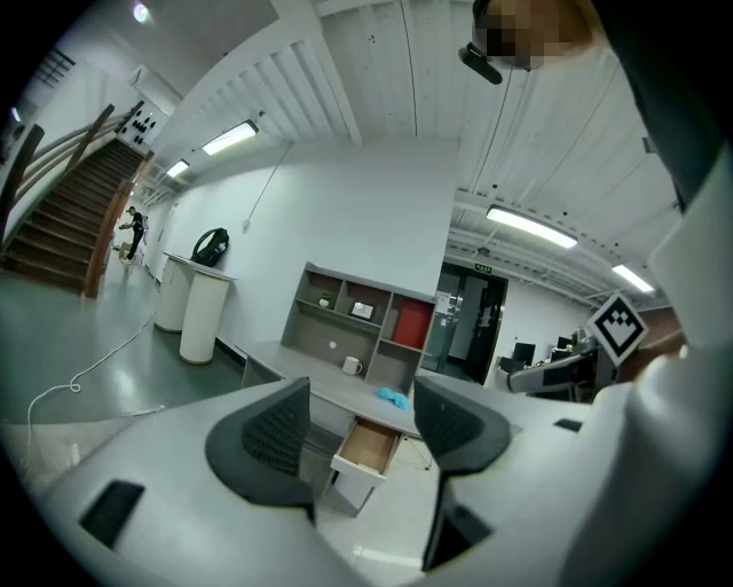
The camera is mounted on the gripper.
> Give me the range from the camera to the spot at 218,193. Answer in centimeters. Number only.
194.4
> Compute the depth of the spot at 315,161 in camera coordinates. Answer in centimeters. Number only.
155.1
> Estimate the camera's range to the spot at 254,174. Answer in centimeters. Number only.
178.9
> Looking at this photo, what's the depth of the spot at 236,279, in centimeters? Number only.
136.3
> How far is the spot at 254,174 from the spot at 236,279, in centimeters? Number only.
151.9
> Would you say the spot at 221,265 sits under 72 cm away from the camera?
No.
